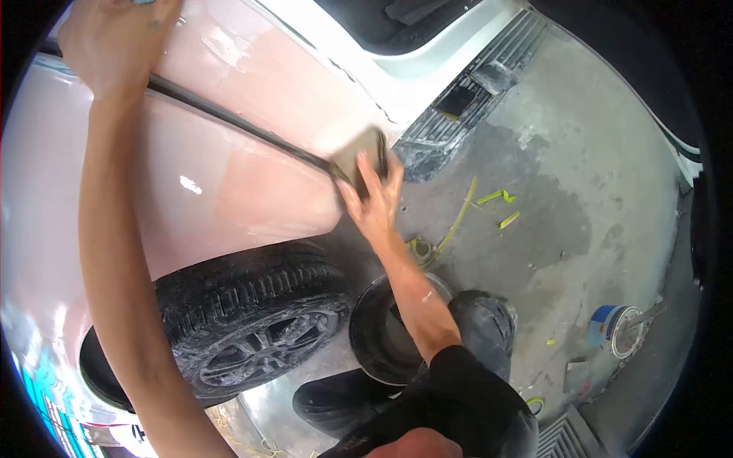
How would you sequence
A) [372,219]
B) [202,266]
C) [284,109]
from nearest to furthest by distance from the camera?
[284,109], [372,219], [202,266]

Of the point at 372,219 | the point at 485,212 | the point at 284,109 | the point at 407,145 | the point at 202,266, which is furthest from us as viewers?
the point at 485,212

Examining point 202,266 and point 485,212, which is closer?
point 202,266

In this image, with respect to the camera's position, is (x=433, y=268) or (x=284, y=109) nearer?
(x=284, y=109)

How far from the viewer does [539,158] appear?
2.191ft

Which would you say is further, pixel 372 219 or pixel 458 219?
pixel 458 219

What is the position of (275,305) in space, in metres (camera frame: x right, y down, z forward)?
(-0.153, 0.154, 0.451)

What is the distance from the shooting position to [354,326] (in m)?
0.591

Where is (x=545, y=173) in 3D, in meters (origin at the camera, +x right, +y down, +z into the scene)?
(0.758, -0.226, 0.648)

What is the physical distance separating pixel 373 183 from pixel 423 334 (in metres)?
0.267

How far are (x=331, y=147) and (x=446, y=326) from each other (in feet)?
1.116

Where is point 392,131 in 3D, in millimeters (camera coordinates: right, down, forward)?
(76, -177, 385)

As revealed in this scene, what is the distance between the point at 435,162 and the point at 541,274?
56.3 centimetres

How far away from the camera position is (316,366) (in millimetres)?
944

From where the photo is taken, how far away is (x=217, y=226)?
0.245m

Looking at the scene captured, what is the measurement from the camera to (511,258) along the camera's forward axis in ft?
2.208

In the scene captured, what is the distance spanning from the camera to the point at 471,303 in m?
0.385

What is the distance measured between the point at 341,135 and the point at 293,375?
3.816 feet

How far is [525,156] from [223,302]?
1.089 meters

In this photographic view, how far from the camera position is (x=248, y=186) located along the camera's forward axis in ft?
0.833

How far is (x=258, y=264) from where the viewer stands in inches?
18.78

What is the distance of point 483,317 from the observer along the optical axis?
368 mm

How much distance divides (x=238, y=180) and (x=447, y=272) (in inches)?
29.36
